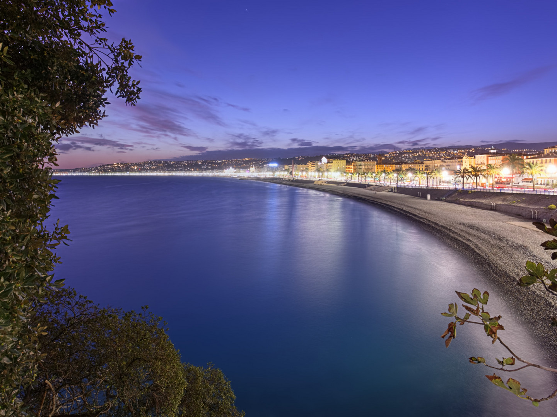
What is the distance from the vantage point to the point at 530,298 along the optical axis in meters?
17.0

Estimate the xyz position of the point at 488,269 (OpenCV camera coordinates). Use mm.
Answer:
(14444, 4207, 22278)

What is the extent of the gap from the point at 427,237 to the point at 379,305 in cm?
1907

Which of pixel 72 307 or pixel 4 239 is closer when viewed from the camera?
pixel 4 239

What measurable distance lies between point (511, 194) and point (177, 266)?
153ft

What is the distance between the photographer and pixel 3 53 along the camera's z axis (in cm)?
352

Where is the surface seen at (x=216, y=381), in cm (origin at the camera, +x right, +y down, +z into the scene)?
(-172, 487, 929)

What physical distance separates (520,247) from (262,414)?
976 inches

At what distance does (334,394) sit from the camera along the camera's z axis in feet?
40.5

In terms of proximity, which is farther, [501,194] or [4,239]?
[501,194]

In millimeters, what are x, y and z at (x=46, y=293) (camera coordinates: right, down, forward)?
(-2910, 1068, 4206)

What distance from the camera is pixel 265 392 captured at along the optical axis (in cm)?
1282

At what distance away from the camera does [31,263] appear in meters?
3.93

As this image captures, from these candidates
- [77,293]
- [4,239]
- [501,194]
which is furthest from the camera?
[501,194]

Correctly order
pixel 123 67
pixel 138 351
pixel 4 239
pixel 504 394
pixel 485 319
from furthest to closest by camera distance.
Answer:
pixel 504 394, pixel 138 351, pixel 123 67, pixel 4 239, pixel 485 319

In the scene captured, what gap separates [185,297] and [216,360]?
25.6 feet

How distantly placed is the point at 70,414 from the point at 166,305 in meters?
14.2

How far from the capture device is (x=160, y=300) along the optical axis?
21250 millimetres

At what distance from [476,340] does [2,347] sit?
1703 centimetres

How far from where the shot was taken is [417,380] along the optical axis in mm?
12633

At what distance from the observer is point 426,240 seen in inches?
1338

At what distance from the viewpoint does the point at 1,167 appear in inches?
137
